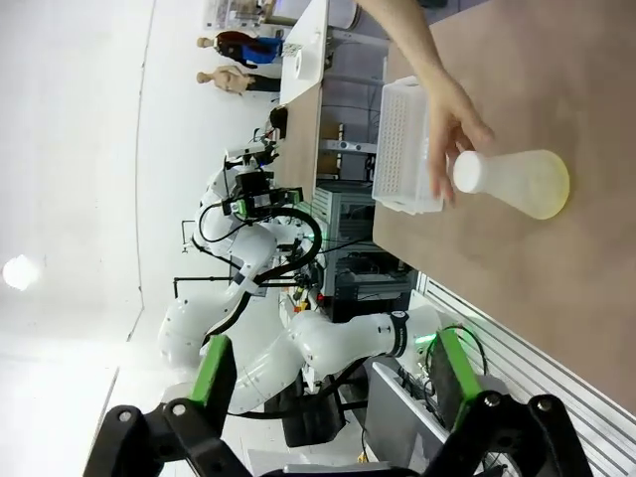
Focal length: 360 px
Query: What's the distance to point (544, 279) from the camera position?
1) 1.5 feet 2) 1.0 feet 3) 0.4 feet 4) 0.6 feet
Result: 1
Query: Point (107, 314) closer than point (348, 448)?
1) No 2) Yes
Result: 1
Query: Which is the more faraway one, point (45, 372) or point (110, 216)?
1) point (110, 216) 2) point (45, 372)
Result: 1
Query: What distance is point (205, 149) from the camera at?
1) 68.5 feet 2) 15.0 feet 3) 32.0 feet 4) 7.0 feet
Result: 2
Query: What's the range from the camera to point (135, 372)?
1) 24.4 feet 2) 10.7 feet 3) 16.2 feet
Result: 2
